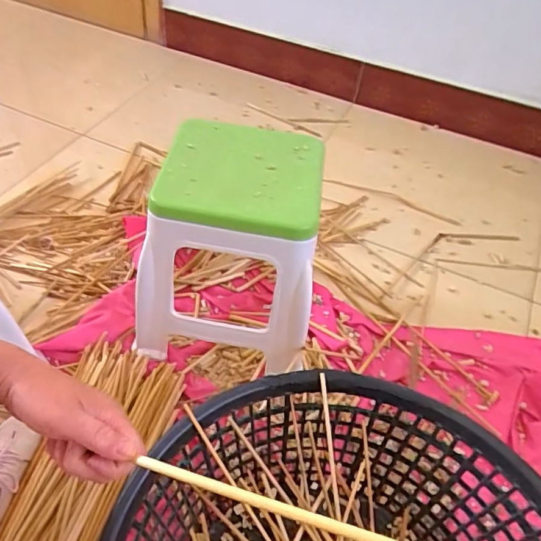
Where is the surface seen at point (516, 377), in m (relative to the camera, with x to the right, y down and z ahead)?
(0.445, 0.197, 0.902)

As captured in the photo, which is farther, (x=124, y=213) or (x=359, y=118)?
(x=359, y=118)

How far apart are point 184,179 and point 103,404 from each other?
16.87 inches

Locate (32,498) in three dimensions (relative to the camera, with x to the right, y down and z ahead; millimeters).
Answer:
(-339, 324, 626)

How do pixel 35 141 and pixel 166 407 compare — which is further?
pixel 35 141

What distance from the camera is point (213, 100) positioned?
62.55 inches

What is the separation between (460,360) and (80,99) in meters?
1.340

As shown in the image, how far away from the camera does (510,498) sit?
55.7cm

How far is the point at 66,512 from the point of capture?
63.0 cm

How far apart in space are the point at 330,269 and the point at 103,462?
2.597 feet

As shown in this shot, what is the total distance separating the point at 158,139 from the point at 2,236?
504 millimetres

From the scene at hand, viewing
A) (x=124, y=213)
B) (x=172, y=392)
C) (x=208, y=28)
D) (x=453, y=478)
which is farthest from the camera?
(x=208, y=28)

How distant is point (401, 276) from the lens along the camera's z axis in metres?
1.080

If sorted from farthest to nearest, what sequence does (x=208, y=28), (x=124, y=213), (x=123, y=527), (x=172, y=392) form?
(x=208, y=28)
(x=124, y=213)
(x=172, y=392)
(x=123, y=527)

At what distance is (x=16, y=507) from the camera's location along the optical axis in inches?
24.16

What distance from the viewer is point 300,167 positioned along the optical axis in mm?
743

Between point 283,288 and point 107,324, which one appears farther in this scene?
point 107,324

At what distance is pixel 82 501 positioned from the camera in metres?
0.643

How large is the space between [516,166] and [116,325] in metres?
1.169

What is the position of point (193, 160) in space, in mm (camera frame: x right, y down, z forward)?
(-119, -167, 729)

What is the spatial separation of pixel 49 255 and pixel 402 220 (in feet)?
2.733

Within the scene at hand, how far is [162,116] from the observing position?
1.412 metres

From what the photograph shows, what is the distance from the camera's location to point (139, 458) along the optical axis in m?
0.321
